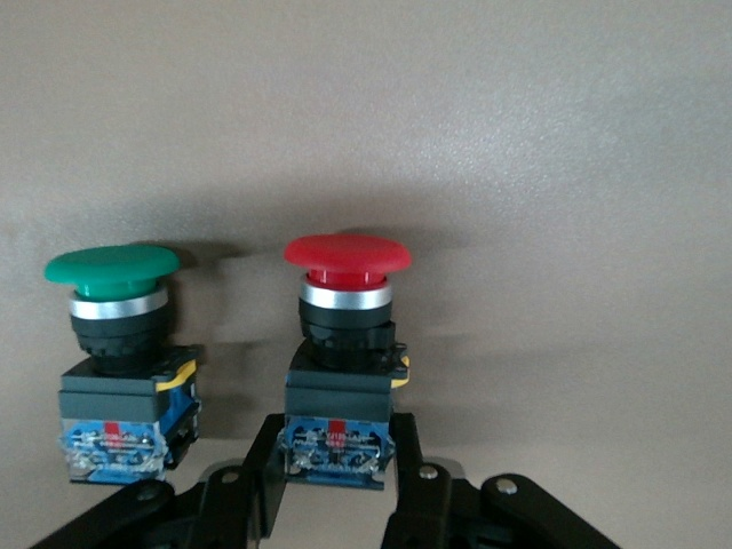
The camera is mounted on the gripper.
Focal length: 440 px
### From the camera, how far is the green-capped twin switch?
0.139m.

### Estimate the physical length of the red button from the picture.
It's 0.038m long.

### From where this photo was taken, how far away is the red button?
Somewhere near 0.133m.

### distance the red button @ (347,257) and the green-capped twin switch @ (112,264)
roughly 0.075m

